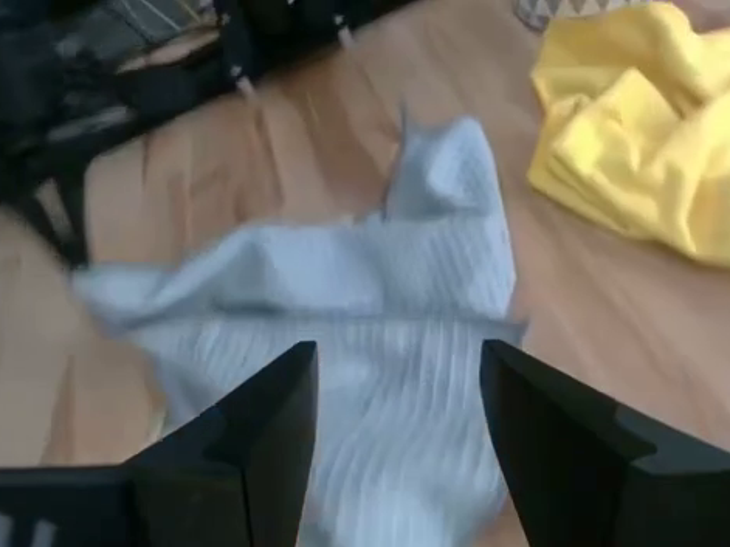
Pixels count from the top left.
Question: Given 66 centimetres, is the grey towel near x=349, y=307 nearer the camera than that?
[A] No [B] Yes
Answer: [B] Yes

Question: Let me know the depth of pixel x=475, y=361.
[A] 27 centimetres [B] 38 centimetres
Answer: [A] 27 centimetres

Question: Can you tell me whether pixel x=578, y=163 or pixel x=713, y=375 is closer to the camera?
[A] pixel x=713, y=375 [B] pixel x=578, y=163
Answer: [A] pixel x=713, y=375

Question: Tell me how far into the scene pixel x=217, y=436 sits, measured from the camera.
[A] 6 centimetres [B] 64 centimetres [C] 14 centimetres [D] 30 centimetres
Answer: [A] 6 centimetres

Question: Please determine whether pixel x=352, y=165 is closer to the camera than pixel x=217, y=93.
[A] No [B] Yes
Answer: [B] Yes

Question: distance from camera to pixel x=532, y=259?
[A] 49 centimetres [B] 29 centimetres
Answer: [B] 29 centimetres

